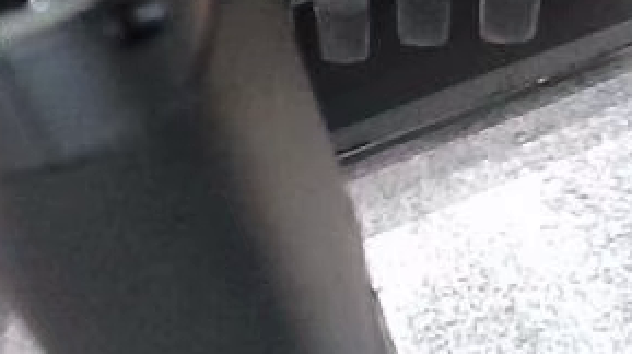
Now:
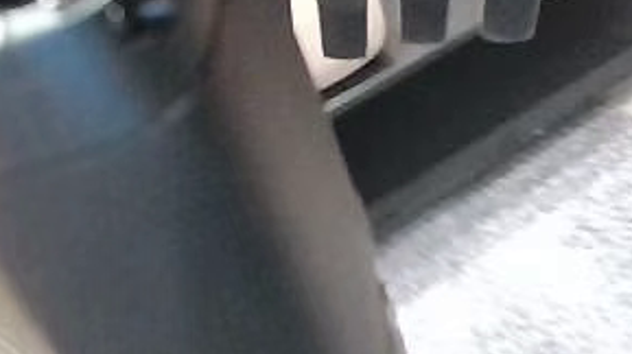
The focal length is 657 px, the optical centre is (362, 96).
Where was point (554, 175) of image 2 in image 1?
[549, 132]
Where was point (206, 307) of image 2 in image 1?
on the gripper
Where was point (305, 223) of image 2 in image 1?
on the gripper
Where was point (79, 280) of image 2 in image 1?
on the gripper
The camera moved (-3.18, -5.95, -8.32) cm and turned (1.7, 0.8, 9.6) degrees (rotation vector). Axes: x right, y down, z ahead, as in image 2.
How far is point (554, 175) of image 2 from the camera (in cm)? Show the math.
In image 1: (549, 132)
Lens distortion: small
Without the rotation = (549, 132) rotated by (-1.7, -0.8, -9.6) degrees = (544, 120)
Shift in y = 120 − 175 = -55 px
Pixels from centre = 120 − 96 = 24 px
Depth = (focal length × move down − pixels from centre × move ahead) ÷ shift = (657 × (-5.95) − 24 × (-8.32)) ÷ (-55) = (-3909.15 − (-199.68)) ÷ (-55) = -3709.47 ÷ (-55) = 67.4 cm
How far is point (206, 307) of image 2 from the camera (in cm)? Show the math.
In image 1: it moves with the camera, so can't triangulate
Depth ≈ 6.4 cm
